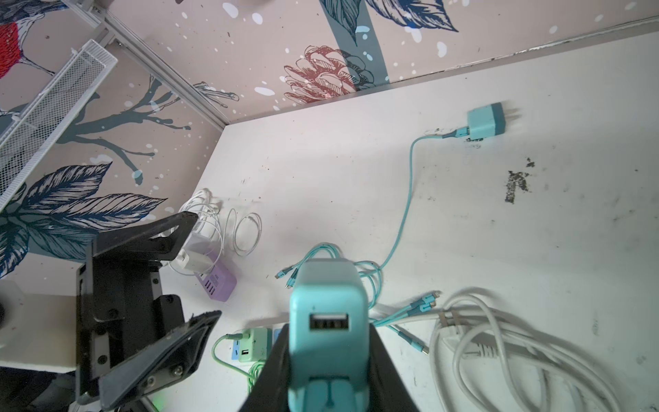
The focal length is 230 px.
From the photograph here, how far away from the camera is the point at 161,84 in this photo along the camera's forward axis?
72.2 centimetres

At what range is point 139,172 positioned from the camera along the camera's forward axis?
2.253 ft

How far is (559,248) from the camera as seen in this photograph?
0.267 m

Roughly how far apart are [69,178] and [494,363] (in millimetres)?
911

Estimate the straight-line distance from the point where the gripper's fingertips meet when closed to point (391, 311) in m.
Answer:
0.266

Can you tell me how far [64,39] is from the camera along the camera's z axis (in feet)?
1.811

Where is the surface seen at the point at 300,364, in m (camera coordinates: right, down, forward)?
(-0.009, 0.047, 0.072)

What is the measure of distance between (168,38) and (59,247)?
1.852 feet

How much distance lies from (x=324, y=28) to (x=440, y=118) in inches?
11.82

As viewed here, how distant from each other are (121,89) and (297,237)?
2.145 feet

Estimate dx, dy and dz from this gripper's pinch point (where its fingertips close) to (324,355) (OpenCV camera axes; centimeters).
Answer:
(0.0, -0.6, -2.2)

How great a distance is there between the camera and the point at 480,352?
26.1cm

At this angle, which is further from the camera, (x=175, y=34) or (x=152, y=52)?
(x=152, y=52)

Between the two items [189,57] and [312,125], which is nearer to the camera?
[312,125]

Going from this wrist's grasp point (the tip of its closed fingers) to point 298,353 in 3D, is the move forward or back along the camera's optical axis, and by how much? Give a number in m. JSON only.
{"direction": "back", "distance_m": 0.022}

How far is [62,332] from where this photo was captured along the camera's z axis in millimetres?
180

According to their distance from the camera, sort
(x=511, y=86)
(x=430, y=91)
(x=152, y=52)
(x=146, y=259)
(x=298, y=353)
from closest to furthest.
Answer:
(x=298, y=353)
(x=146, y=259)
(x=511, y=86)
(x=430, y=91)
(x=152, y=52)

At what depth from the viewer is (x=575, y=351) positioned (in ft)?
0.757

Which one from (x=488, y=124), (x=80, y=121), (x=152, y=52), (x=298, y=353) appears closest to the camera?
(x=298, y=353)

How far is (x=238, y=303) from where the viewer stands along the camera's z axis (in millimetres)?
469

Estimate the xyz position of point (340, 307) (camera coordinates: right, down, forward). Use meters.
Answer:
(0.004, 0.031, 0.074)

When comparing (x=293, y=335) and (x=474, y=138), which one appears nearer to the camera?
(x=293, y=335)

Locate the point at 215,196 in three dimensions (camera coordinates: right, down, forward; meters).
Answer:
(-0.329, -0.017, 0.676)

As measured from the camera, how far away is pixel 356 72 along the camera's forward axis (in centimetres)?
54.8

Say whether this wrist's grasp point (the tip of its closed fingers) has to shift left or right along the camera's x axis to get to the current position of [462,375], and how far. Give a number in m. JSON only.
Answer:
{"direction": "right", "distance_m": 0.155}

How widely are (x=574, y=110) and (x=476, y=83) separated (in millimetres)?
140

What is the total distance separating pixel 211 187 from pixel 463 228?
67.2cm
